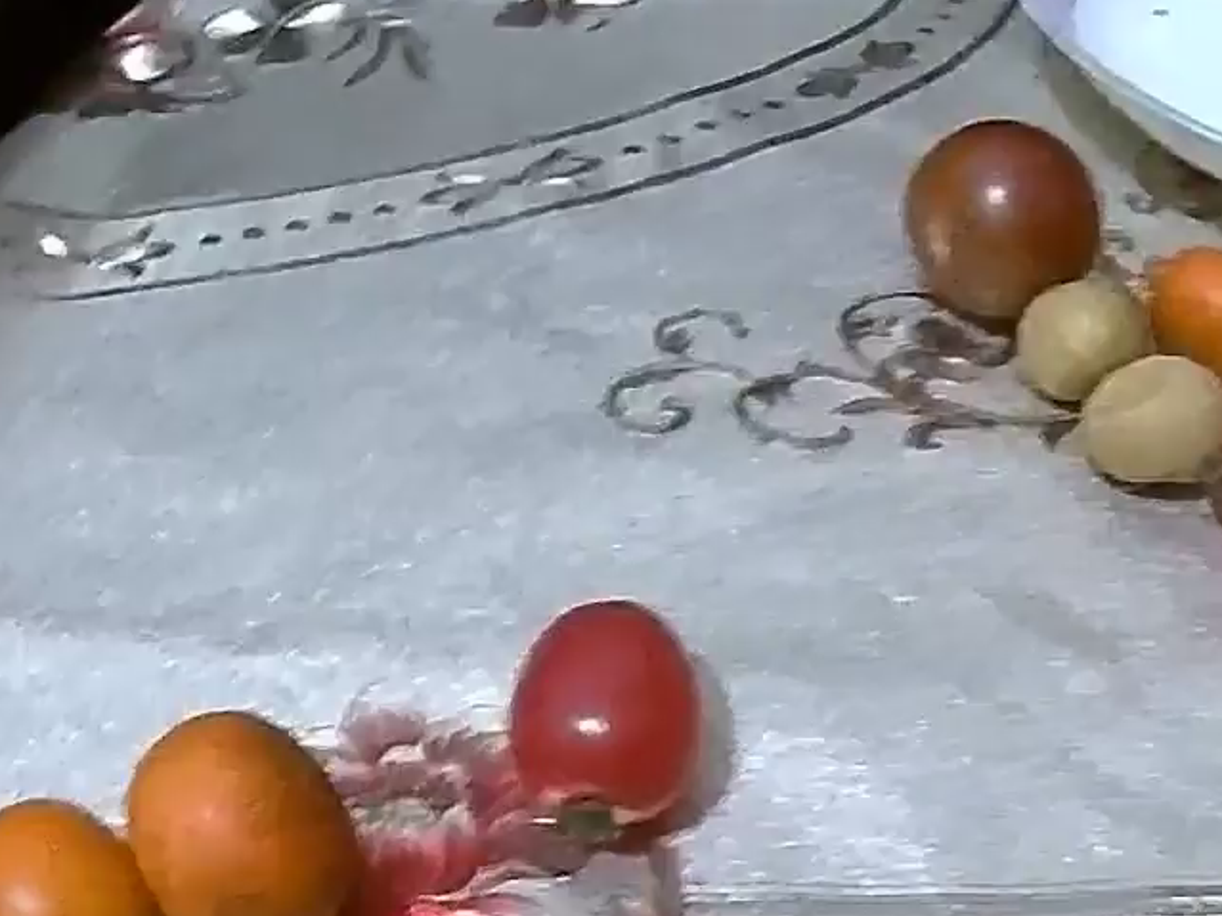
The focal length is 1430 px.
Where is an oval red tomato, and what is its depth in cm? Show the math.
Position in the image: (603, 729)
Opposite edges: (590, 808), (636, 605)
Size in pixels = sqrt((636 - 590)^2 + (808 - 605)^2) = 208 px
Physical size: about 3.1 cm
Depth = focal length * physical size / size in pixels = 1430 * 3.1 / 208 = 21.3 cm
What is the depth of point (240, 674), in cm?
24.0
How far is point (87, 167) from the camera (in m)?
0.337
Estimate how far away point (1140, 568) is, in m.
0.245
